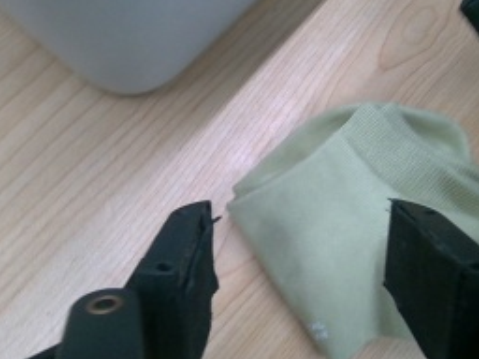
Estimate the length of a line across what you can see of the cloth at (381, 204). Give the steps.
True size ≈ 10.2 cm
Opposite edges: (283, 295), (461, 132)
Size in pixels = √((461 - 283)² + (295 - 132)²) = 241 px
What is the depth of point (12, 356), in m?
0.161
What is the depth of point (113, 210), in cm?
17.4
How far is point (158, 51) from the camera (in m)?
0.157
